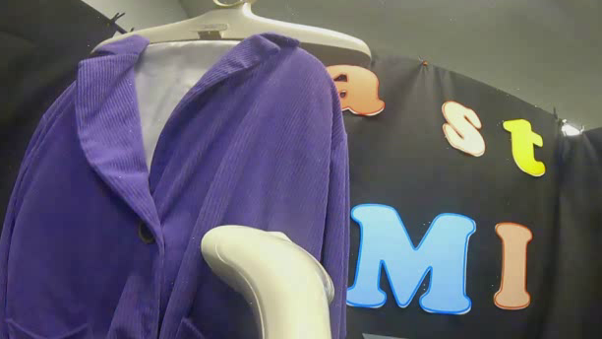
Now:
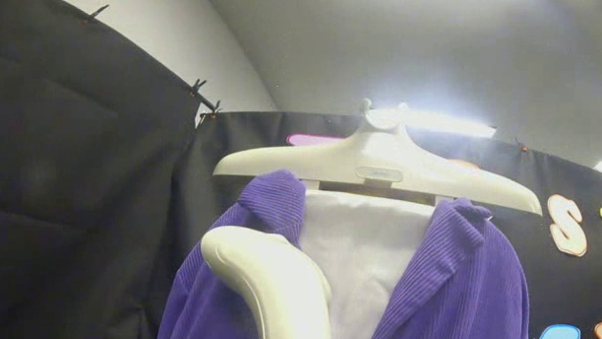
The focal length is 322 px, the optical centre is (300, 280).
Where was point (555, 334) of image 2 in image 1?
[449, 222]
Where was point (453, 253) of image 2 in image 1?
[248, 56]
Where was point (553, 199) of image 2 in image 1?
[448, 105]
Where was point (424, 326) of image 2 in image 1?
[217, 111]
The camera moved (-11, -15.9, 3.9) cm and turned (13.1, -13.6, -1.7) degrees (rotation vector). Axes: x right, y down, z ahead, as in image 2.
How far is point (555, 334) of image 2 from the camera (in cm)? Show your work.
Same point in image 1: (449, 222)
Lens distortion: too large to triangulate
Estimated depth: about 69.1 cm
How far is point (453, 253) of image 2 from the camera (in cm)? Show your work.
Same point in image 1: (248, 56)
Lens distortion: too large to triangulate
Estimated depth: about 25.1 cm
